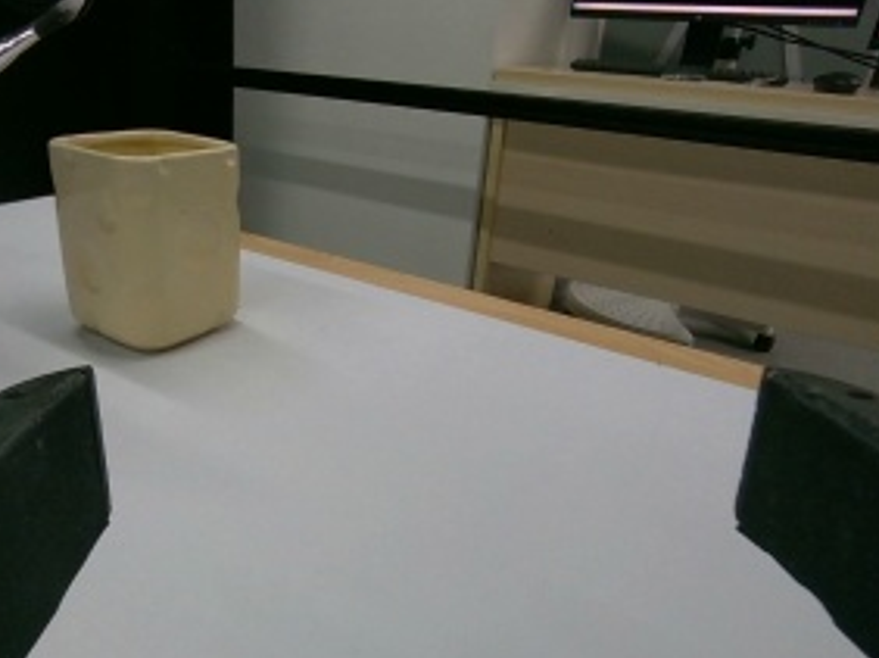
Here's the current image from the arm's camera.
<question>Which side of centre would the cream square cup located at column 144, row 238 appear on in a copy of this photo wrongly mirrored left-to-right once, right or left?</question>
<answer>Right</answer>
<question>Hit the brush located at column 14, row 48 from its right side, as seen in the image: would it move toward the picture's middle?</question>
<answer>No</answer>
